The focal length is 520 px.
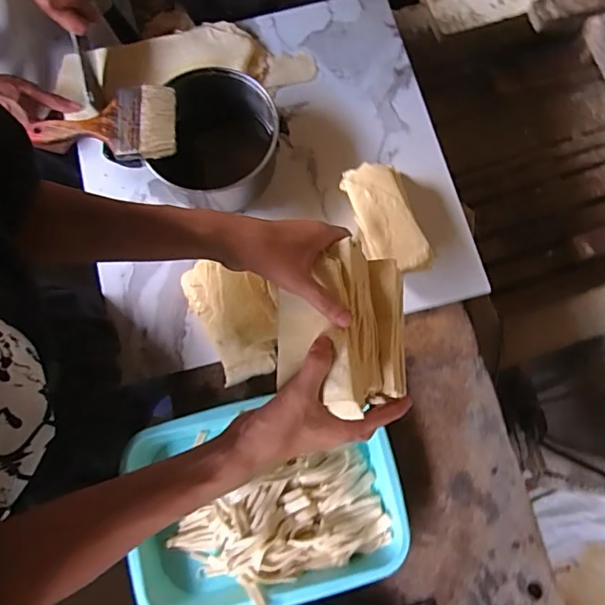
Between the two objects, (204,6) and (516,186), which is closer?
(204,6)

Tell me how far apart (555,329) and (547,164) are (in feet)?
1.407

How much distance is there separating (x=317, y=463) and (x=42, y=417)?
318mm

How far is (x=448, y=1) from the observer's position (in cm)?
101.8

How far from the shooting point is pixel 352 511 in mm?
619

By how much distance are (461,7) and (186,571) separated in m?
1.068

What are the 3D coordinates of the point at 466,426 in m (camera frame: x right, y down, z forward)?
(0.206, 0.155, 0.655)

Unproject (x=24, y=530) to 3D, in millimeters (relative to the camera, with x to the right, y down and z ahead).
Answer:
(-214, 176, 401)

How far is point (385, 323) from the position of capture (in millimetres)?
498

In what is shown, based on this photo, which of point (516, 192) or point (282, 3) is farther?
point (516, 192)

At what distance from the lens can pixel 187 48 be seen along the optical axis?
29.65 inches

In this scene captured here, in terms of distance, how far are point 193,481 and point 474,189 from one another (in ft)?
3.049

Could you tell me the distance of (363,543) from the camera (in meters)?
0.605

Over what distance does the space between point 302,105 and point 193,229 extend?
0.398 m

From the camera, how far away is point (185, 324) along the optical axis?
26.65 inches

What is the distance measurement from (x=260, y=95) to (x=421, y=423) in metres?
0.461

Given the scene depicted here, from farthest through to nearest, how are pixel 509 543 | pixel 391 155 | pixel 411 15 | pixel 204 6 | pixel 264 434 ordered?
pixel 411 15 → pixel 204 6 → pixel 391 155 → pixel 509 543 → pixel 264 434

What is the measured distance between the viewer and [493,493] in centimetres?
63.8

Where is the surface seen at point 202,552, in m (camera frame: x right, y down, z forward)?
(-0.120, 0.299, 0.623)

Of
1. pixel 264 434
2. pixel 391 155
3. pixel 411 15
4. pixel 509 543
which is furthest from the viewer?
pixel 411 15

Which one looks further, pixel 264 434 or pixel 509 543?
pixel 509 543

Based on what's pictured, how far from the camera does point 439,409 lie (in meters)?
0.661

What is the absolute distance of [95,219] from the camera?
0.437 metres
